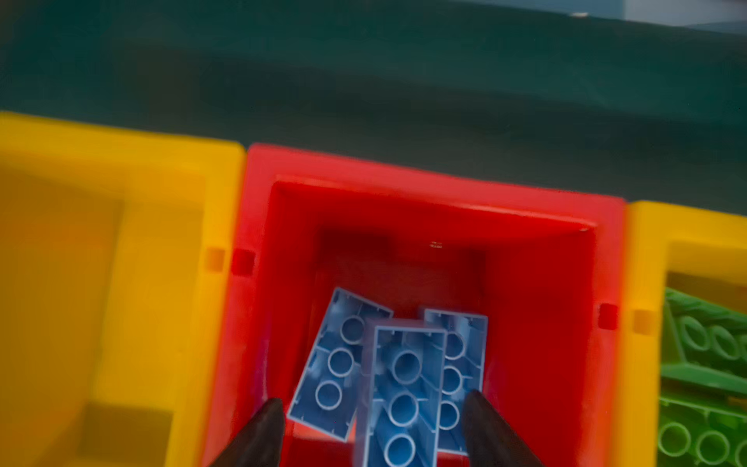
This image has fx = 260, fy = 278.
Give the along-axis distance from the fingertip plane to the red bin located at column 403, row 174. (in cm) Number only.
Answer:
2.4
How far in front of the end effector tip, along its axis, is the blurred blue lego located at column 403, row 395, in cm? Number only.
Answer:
1.0
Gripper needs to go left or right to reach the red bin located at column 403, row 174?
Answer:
right
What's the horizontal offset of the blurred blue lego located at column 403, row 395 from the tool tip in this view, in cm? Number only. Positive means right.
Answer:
1.5
